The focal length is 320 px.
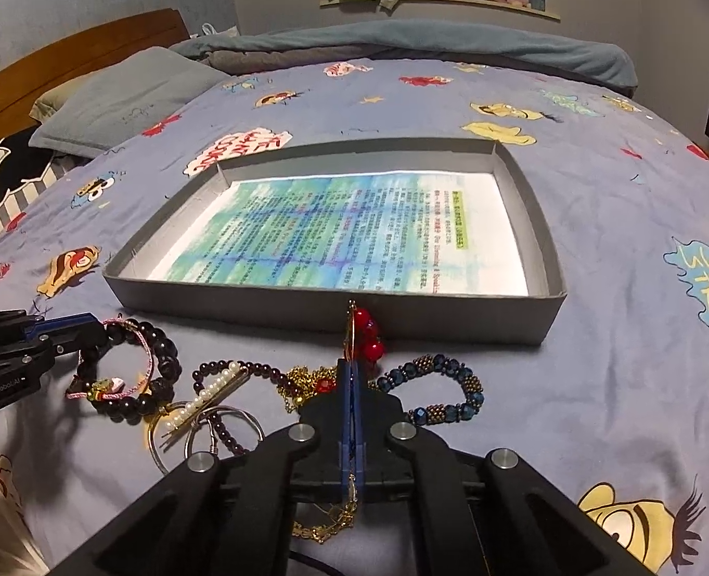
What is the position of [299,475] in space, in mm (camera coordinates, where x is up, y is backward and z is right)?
(-45, -67, -13)

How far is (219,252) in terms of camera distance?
23.9 centimetres

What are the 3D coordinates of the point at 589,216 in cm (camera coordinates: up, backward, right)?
(6.0, -21.0, 19.6)

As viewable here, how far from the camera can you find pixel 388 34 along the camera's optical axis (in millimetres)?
843

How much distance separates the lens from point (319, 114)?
1.554 feet

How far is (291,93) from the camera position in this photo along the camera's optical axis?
638mm

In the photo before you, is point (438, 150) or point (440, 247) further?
point (438, 150)

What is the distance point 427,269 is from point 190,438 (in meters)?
0.166

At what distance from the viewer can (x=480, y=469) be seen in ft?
0.226

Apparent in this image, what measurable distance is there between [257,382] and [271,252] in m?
0.106

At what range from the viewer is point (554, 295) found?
0.126 metres

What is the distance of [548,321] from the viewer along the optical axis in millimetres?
127

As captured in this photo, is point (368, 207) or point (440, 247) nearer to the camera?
point (440, 247)

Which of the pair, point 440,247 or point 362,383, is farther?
point 440,247

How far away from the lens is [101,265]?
26.2 cm

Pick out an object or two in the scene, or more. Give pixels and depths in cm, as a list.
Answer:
- shallow grey box (534, 325): 13.0 cm
- bed (612, 242): 18.6 cm
- printed paper sheet (352, 232): 23.0 cm

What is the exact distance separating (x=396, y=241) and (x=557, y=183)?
18.3 cm
